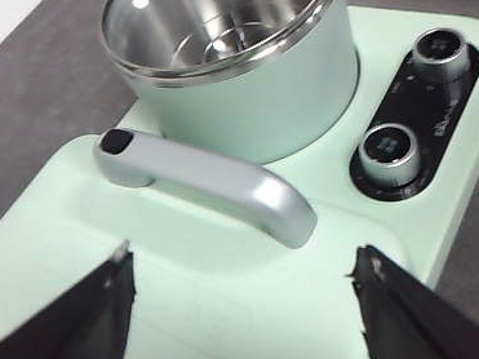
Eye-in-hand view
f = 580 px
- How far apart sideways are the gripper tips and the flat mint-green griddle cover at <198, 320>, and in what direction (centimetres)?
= 2.4 left
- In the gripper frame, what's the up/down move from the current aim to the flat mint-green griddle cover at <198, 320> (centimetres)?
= 12.2 down
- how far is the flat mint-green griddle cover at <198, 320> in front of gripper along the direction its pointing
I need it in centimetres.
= 13.4
